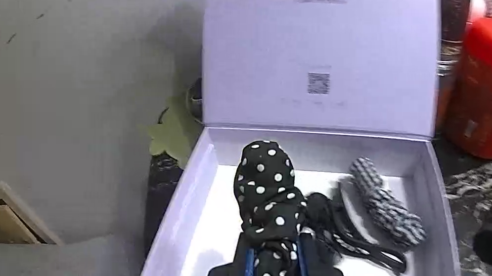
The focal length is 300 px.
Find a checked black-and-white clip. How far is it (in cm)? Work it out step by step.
Location: (384, 204)
Endpoints: (369, 216), (394, 196)
Size in pixels = √((394 - 369)² + (216 - 196)²) = 32 px
Actual size ≈ 2.8 cm
Depth = focal length × actual size / size in pixels = 300 × 2.8 / 32 = 26.2 cm
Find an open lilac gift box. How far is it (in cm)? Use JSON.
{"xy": [444, 219], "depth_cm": 21.4}
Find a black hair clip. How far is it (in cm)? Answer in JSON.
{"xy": [355, 234], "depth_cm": 24.7}
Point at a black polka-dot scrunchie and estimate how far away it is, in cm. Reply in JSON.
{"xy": [268, 199], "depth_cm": 12.2}
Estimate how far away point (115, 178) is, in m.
0.537
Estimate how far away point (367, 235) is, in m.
0.262
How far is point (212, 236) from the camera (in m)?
0.277
